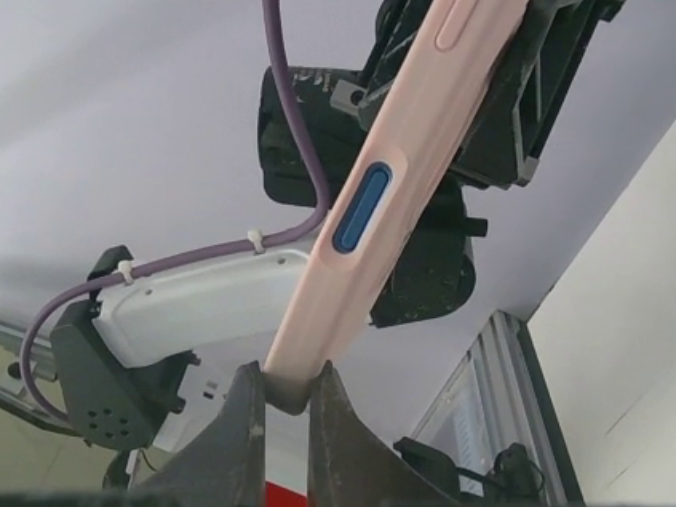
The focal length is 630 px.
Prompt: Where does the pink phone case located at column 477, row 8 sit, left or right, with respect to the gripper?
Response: right

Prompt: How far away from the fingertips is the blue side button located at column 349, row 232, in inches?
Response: 1.7

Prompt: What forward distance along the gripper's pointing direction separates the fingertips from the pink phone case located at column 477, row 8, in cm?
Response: 3.1

